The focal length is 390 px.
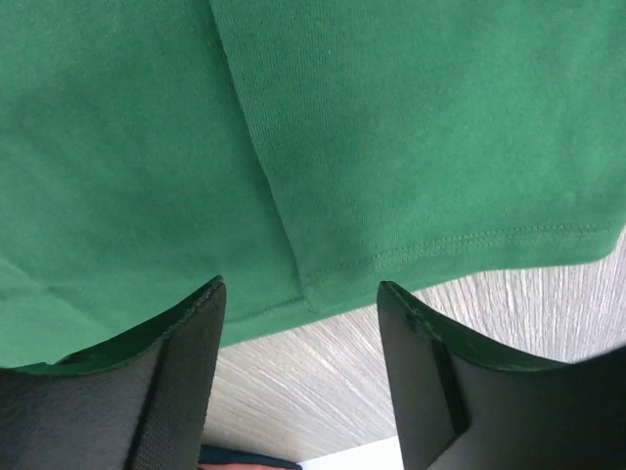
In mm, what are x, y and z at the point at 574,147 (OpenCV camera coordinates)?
(94, -32, 136)

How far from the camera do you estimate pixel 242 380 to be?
0.784 ft

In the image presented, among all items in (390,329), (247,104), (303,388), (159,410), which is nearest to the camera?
(159,410)

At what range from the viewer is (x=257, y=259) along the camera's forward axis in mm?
153

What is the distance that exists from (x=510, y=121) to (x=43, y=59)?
0.133 meters

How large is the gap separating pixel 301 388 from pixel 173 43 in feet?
0.745

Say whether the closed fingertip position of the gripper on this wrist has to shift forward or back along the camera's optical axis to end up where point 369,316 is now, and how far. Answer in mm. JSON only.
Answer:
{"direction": "forward", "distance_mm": 55}

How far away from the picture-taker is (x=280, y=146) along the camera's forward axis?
0.116m

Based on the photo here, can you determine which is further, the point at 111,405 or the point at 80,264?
the point at 80,264

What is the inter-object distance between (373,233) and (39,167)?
11.3cm

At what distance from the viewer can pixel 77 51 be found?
90mm

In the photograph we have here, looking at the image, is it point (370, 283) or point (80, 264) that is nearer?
point (80, 264)

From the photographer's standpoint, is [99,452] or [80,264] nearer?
[99,452]

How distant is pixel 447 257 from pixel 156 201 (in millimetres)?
121

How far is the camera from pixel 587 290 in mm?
216

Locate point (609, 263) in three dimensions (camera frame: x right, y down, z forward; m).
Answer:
(0.155, 0.014, 0.199)

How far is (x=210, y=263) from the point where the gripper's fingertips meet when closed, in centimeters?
3.8

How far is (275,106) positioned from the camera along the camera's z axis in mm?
107

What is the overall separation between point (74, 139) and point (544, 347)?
0.981ft

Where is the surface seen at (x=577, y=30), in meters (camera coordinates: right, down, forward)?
(0.073, -0.057, 0.105)

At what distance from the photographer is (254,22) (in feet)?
0.296

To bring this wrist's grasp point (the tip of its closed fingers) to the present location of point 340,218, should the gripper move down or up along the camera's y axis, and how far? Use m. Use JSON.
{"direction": "up", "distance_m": 0.025}

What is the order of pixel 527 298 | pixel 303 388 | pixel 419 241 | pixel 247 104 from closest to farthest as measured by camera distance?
pixel 247 104 → pixel 419 241 → pixel 527 298 → pixel 303 388

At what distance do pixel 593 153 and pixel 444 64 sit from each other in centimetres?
7.6

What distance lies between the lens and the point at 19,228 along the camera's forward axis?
128 millimetres

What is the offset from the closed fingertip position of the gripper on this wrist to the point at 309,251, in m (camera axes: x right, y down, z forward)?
(0.002, -0.013, 0.001)

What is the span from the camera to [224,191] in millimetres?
127
